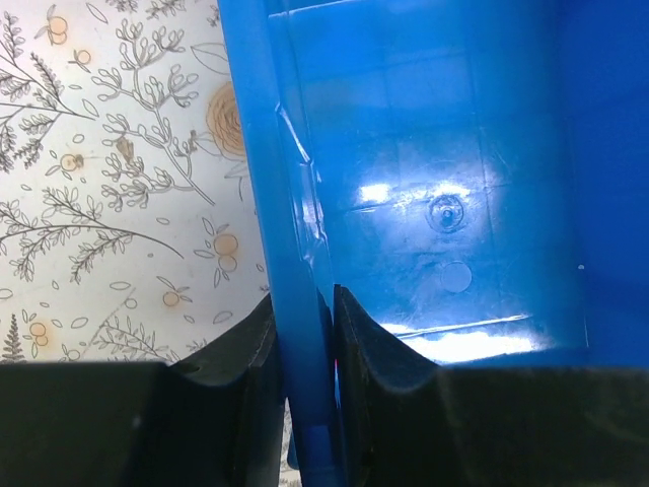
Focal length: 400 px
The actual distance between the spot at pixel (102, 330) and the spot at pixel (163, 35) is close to 16 cm.
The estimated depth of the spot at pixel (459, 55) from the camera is 19 cm.
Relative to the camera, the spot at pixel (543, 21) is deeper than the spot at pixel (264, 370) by 11 cm.
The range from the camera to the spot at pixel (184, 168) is 21 cm.
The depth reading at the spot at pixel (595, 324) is 19 cm.
